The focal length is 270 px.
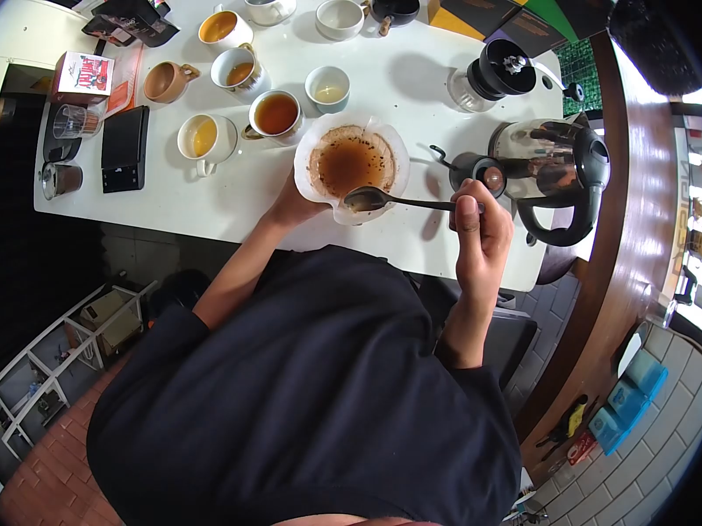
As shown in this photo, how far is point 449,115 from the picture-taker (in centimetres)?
41.0

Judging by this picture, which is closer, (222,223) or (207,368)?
(207,368)

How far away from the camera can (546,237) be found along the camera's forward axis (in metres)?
0.367

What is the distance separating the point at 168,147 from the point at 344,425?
54.7 cm

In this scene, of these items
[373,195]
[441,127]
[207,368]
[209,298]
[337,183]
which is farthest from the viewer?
[441,127]

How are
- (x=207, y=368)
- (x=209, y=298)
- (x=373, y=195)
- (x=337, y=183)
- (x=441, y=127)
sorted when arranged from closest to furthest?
(x=207, y=368) → (x=373, y=195) → (x=337, y=183) → (x=209, y=298) → (x=441, y=127)

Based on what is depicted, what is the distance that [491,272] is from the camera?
8.64 inches

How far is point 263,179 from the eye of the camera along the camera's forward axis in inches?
17.24

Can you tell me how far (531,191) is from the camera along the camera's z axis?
41.0cm

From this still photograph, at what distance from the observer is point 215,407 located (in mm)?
154

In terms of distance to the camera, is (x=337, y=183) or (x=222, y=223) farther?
(x=222, y=223)

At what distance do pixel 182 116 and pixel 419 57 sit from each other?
0.469 metres

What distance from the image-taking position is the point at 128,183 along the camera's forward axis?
1.305 feet

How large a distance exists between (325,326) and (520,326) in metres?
0.695

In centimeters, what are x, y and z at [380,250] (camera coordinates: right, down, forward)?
(5.3, -2.3, 47.8)

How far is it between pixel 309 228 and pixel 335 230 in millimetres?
45

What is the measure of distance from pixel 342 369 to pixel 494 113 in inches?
20.16

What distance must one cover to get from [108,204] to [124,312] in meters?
1.203

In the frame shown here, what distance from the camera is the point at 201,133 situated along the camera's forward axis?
1.301ft

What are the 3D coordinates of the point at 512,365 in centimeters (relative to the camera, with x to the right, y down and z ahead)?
(53.1, 32.7, 71.2)

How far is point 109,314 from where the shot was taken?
108.0 centimetres

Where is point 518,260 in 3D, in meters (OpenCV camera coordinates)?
(0.361, -0.004, 0.496)
